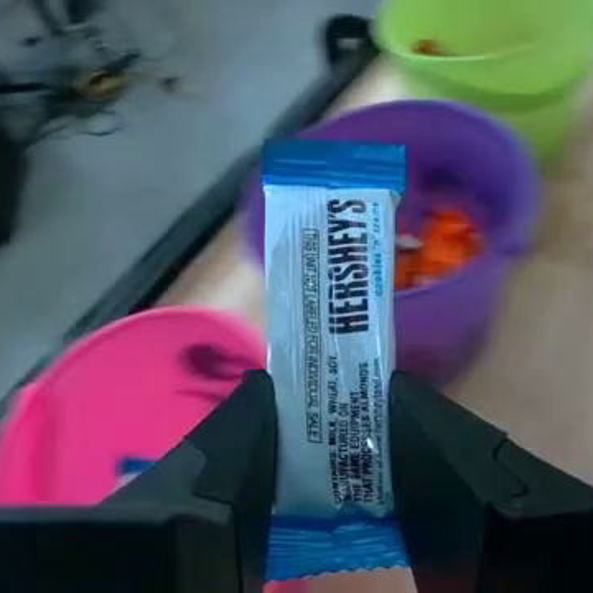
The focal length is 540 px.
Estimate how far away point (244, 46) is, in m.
2.63
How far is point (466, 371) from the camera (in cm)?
32.0
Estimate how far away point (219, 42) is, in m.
2.77
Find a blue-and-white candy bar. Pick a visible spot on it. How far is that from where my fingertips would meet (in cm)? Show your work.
Where the fingertips would meet: at (327, 394), depth ≈ 11.0 cm
Blue-and-white candy bar: at (335, 313), depth ≈ 10.1 cm
Forward = object depth - fingertip depth = 10.1 - 11.0 = -0.9 cm
Right of the fingertips ≈ 0.1 cm
Down from the fingertips ≈ -1.7 cm
Straight-line distance = √(forward² + right² + down²) = √((-0.9)² + 0.1² + (-1.7)²) = 1.9 cm
